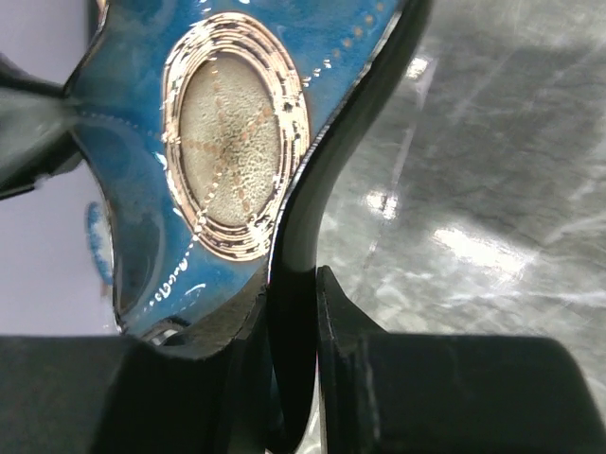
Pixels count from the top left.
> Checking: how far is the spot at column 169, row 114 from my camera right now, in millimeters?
~186 millimeters.
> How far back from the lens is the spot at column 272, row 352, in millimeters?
~107 millimeters.
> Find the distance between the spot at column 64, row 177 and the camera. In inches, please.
~23.4 inches.
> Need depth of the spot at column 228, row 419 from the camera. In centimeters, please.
~6.2 centimeters.
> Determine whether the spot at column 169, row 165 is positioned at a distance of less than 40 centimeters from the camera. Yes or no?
Yes.
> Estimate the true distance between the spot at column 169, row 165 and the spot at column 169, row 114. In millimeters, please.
~25 millimeters.
